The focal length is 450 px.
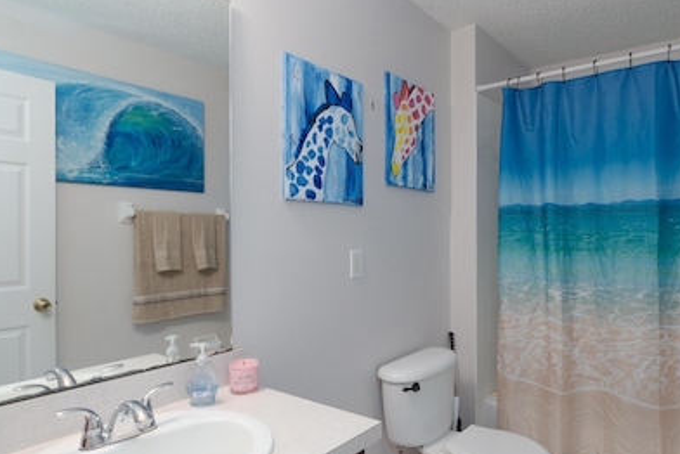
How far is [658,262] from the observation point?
5.64 ft

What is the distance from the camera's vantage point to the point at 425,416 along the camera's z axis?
183 centimetres

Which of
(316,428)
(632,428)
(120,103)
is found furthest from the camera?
(632,428)

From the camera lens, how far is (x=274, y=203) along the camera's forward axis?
1.53 meters

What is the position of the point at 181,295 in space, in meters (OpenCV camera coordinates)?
(-0.42, 0.19, 1.33)

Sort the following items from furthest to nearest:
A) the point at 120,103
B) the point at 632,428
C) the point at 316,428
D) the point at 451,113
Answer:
the point at 451,113 > the point at 632,428 > the point at 120,103 > the point at 316,428

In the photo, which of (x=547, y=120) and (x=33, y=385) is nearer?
(x=33, y=385)

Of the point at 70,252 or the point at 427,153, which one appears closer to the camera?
the point at 70,252

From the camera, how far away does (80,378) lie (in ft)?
3.75

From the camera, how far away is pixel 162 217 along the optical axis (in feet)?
4.31

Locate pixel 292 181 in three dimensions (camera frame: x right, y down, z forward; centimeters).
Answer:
(-14, -15, 155)

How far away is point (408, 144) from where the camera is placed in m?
2.00

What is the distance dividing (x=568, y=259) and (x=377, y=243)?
92 centimetres

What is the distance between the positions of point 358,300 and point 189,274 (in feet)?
2.24

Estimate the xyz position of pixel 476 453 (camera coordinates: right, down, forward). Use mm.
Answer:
(523, 858, 1624)

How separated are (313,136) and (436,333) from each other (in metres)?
1.17

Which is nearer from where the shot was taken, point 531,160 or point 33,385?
point 33,385

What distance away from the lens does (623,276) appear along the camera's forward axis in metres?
1.80

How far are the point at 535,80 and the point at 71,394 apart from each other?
7.17 ft

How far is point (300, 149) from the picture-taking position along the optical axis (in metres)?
1.58

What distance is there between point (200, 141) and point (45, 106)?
0.36 meters

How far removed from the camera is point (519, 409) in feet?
6.81

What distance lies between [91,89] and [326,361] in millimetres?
1091
